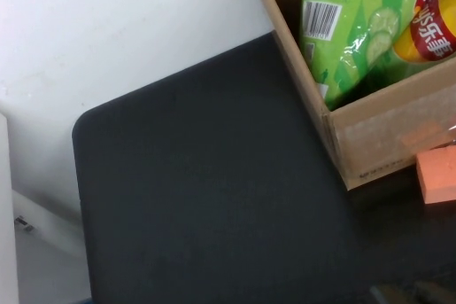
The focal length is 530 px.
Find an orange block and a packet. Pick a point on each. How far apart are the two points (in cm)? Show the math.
Orange block: pixel (441, 167), depth ≈ 46.0 cm
Packet: pixel (356, 11), depth ≈ 42.9 cm
Offset in the image plane ≈ 14.7 cm
Depth offset = 46.0 - 42.9 = 3.1 cm
Straight-line distance = √(offset in the image plane² + depth offset²) = √(14.7² + 3.1²) = 15.0 cm
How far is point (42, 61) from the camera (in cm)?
59.0
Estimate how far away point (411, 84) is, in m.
0.375
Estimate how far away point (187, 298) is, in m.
0.529
